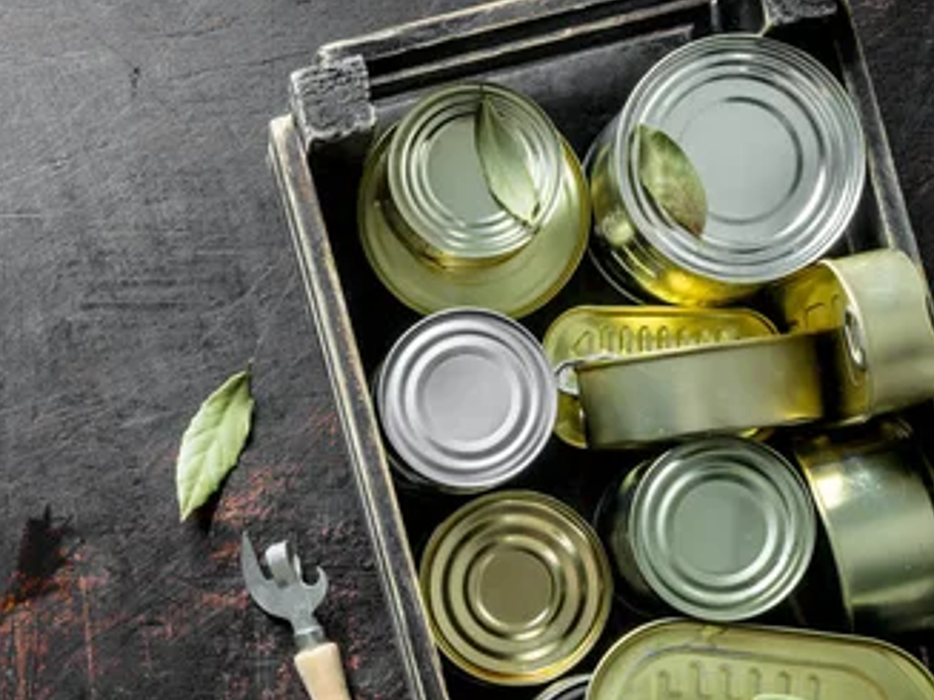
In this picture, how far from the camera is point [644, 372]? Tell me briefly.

About 71.2 centimeters from the camera.

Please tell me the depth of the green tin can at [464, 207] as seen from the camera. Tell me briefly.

75.0 centimeters.

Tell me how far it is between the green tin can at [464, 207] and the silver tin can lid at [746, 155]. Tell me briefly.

Roughly 11.9 centimeters.

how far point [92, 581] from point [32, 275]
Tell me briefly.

Around 14.8 centimeters.

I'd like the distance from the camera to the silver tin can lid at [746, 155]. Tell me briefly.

74.7 centimeters from the camera.

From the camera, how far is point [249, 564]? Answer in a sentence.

It's about 83.6 centimeters away.

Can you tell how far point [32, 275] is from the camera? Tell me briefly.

Maybe 85.7 centimeters.

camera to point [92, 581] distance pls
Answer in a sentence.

That's 85.2 centimeters.

